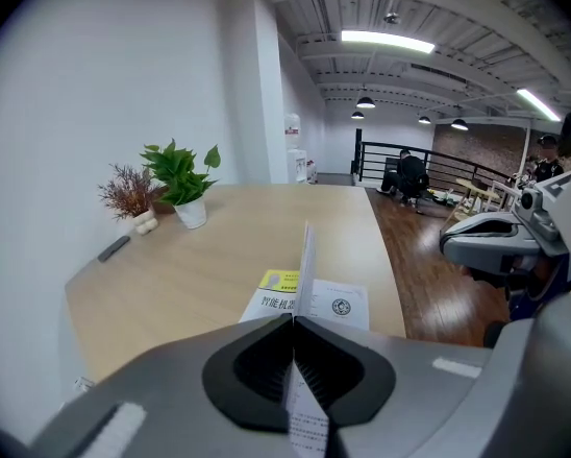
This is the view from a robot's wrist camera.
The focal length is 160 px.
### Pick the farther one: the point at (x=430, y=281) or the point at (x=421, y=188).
the point at (x=421, y=188)

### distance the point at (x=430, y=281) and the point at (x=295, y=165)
about 6.6 ft

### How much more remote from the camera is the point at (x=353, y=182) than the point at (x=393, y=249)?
about 7.2 ft

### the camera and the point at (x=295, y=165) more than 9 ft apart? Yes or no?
no

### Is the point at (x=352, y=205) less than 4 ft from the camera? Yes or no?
yes

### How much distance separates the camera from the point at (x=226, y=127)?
about 3.8 ft

